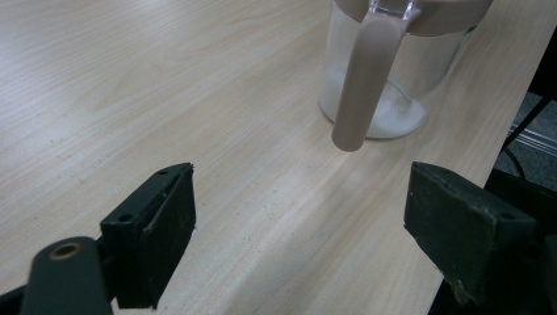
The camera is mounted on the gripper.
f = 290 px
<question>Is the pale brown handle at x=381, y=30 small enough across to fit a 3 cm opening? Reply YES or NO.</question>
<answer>YES</answer>
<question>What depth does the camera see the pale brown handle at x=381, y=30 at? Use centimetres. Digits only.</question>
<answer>11.5</answer>
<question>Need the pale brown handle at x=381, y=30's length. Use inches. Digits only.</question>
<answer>2.6</answer>
